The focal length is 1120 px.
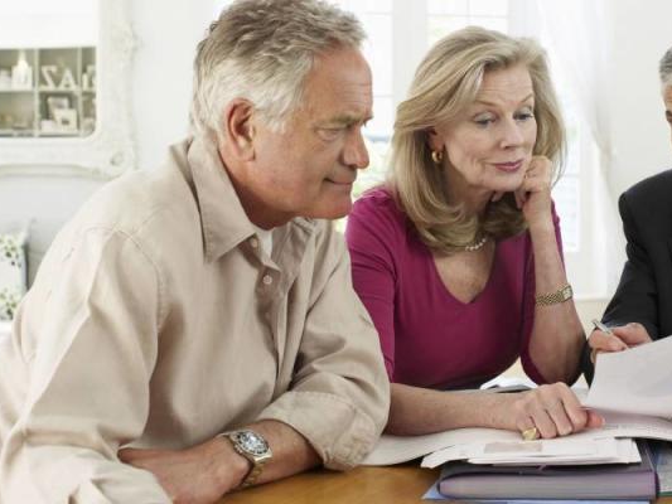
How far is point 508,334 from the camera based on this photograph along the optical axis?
83.5 inches

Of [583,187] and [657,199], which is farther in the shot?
[583,187]

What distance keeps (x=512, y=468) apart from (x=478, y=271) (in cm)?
89

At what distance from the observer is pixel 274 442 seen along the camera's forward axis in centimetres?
130

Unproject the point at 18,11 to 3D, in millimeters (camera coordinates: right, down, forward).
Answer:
(-1716, -1301, 6183)

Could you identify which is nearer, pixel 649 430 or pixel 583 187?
pixel 649 430

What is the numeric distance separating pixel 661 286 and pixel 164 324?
3.30ft

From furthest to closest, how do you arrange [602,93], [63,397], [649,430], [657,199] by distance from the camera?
1. [602,93]
2. [657,199]
3. [649,430]
4. [63,397]

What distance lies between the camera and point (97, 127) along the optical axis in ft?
19.8

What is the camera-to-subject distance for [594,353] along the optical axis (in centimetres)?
182

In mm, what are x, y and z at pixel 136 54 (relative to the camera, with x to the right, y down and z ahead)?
(-1052, -1046, 6007)

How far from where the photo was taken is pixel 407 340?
2037mm

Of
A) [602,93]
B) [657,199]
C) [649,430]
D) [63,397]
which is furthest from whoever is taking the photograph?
[602,93]

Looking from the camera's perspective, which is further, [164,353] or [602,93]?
[602,93]

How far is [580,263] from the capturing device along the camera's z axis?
615 cm

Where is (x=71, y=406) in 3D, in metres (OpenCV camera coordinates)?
(-0.26, 0.15, 1.12)

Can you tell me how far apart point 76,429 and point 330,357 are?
1.46 feet

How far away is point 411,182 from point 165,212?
2.70ft

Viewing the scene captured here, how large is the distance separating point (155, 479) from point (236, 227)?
32 cm

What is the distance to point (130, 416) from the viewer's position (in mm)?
1162

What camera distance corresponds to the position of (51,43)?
20.2ft

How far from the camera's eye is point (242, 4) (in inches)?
52.2

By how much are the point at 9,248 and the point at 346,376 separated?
457 centimetres
